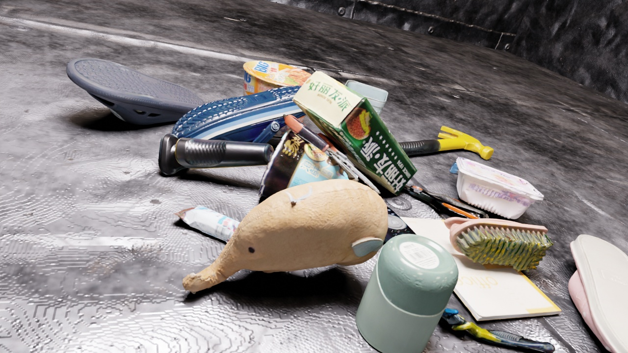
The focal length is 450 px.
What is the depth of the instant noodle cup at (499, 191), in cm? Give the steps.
Endpoints: (456, 164), (543, 197)
Actual size ≈ 16.6 cm
Apparent size = √((543 - 456)² + (197 - 164)²) = 93 px
Depth = focal length · actual size / apparent size = 450 · 16.6 / 93 = 80.3 cm
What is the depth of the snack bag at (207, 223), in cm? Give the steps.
Endpoints: (176, 213), (231, 236)
Actual size ≈ 7.5 cm
Apparent size = √((231 - 176)² + (236 - 213)²) = 60 px
Depth = focal length · actual size / apparent size = 450 · 7.5 / 60 = 56.2 cm
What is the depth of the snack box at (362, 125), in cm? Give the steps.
Endpoints: (308, 78), (408, 181)
Actual size ≈ 23.2 cm
Apparent size = √((408 - 308)² + (181 - 78)²) = 144 px
Depth = focal length · actual size / apparent size = 450 · 23.2 / 144 = 72.5 cm
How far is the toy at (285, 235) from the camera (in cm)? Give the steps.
Endpoints: (183, 279), (382, 244)
Actual size ≈ 21.6 cm
Apparent size = √((382 - 183)² + (279 - 244)²) = 202 px
Depth = focal length · actual size / apparent size = 450 · 21.6 / 202 = 48.1 cm
